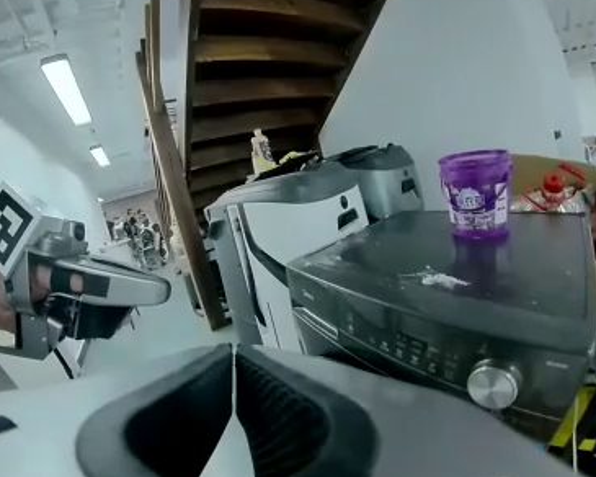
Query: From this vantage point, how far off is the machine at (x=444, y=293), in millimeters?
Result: about 376 mm
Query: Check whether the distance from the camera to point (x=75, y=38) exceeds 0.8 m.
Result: yes
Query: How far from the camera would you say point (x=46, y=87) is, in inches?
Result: about 55.5 in
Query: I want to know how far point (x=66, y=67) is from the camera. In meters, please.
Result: about 1.011 m
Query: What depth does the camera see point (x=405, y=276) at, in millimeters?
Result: about 461 mm
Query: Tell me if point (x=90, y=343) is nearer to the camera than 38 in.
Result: no
